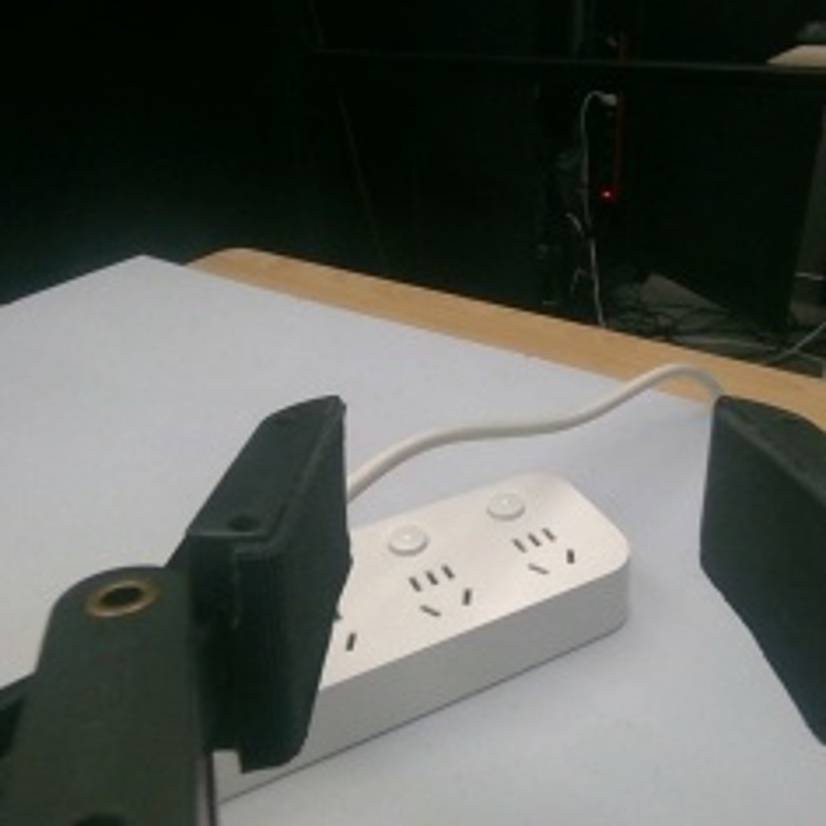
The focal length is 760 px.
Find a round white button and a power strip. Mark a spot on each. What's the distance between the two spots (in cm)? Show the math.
Round white button: at (411, 537), depth: about 29.0 cm
Power strip: at (488, 586), depth: about 26.8 cm
Offset in the image plane: about 3.1 cm
Depth offset = 29.0 - 26.8 = 2.2 cm
Total distance = sqrt(offset in the image plane^2 + depth offset^2) = sqrt(3.1^2 + 2.2^2) = 3.8 cm
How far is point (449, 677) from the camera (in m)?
0.256
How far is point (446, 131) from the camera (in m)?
1.630
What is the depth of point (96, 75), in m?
0.989
